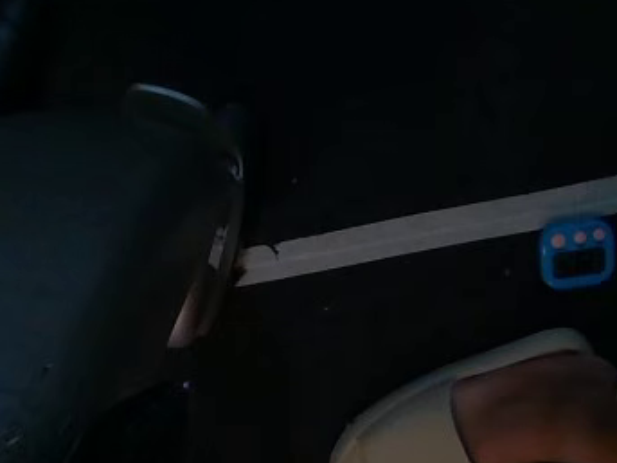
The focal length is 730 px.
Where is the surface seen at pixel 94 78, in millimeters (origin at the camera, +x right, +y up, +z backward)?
(-163, 116, -567)

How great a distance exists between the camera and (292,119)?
56.1cm

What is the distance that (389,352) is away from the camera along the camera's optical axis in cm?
58.1

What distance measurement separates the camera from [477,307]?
57.1 centimetres

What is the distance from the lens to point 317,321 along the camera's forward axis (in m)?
0.579

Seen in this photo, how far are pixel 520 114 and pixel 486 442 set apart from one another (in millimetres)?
247

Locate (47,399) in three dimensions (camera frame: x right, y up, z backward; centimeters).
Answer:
(-3.7, -2.4, -10.5)

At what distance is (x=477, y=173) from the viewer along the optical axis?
561 millimetres

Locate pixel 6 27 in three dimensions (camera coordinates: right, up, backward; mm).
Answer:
(-226, 152, -564)

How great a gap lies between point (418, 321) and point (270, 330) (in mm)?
118

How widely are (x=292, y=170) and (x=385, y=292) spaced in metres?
0.121

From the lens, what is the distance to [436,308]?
0.573 meters

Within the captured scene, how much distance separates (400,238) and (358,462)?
0.584ft

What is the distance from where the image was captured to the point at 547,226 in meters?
0.558

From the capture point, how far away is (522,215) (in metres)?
0.561

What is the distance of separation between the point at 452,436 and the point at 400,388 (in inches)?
2.82

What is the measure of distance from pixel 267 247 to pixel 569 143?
0.248 metres

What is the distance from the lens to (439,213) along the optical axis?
566mm
